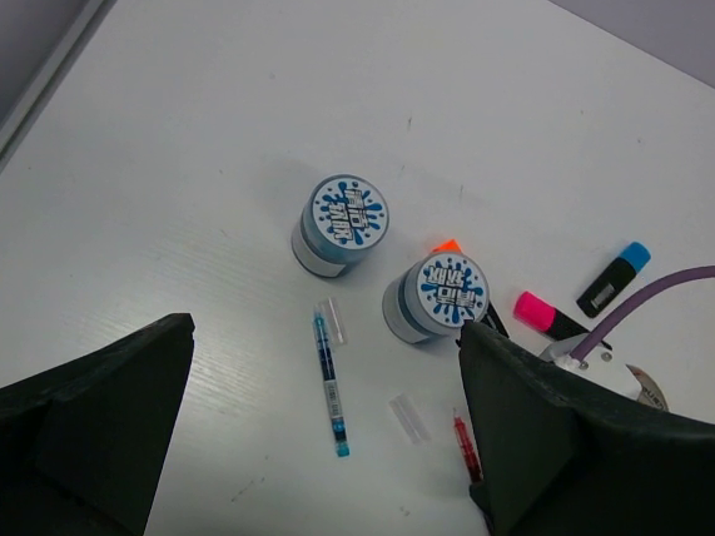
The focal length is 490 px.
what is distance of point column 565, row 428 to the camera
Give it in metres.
Estimated at 0.078 m.
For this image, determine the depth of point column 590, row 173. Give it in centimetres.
I'd estimate 55.2 cm.
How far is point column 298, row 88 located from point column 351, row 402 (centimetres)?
~29.6 cm
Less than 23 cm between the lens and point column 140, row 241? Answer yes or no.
No
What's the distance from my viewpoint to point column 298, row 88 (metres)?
Point column 298, row 88 sits about 0.472 m away.
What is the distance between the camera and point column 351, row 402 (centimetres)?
Point column 351, row 402 sits about 39.8 cm away.
